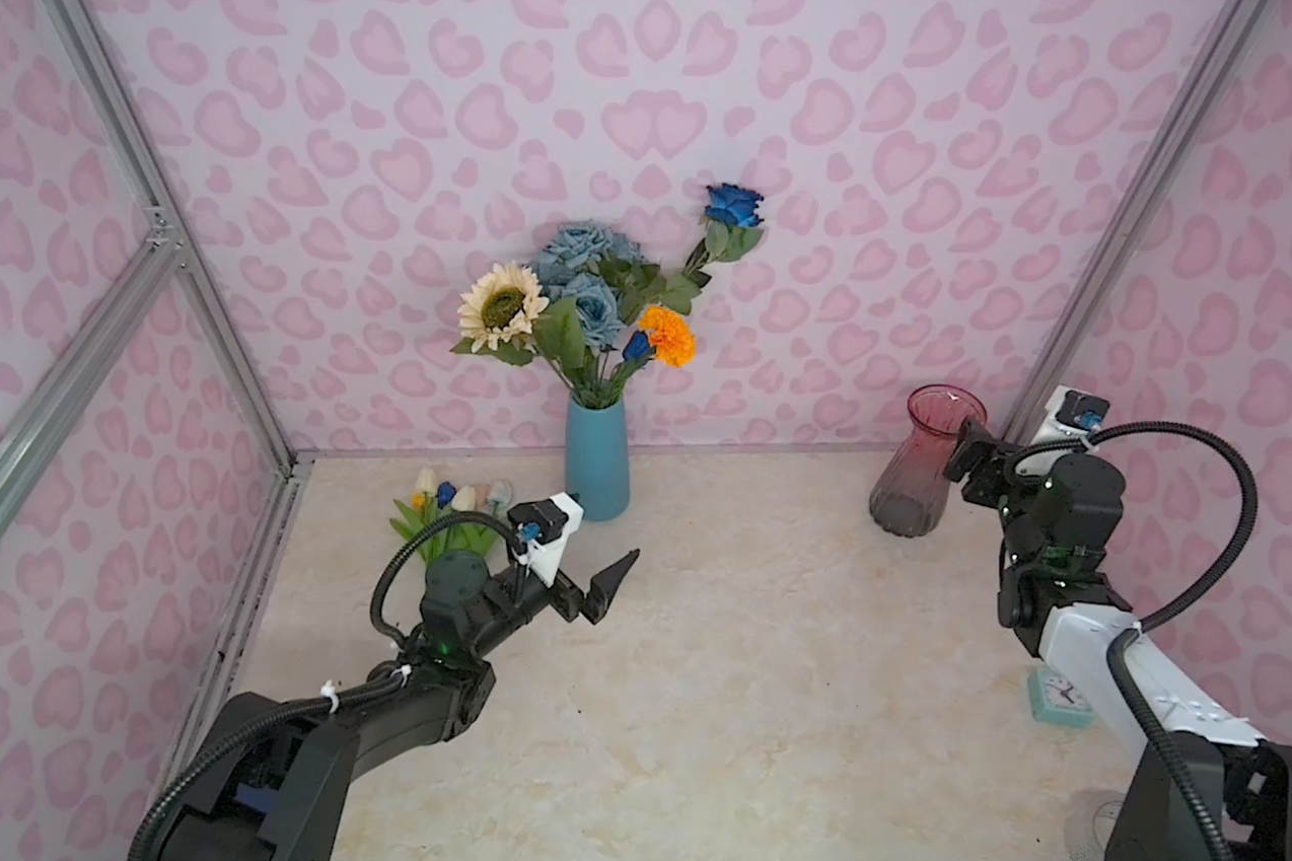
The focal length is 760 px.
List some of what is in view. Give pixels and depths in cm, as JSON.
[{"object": "dusty blue rose bouquet", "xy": [603, 303], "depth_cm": 88.8}, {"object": "orange carnation stem", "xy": [672, 341], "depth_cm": 86.9}]
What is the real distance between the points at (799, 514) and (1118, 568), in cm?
42.7
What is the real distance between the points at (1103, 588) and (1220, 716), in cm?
18.5
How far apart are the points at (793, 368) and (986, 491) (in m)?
0.43
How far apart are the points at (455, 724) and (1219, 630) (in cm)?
85.8
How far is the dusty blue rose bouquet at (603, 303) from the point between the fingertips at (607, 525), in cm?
26.7
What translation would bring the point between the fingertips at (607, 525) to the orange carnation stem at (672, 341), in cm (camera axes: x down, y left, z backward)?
-21.1, -7.4, -4.5
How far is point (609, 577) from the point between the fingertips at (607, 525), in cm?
8.3
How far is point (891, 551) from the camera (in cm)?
111.6
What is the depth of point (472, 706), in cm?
68.7
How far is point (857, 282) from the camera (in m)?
1.04
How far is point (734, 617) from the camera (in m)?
1.03
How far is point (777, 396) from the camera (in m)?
1.19
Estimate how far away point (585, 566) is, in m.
1.08
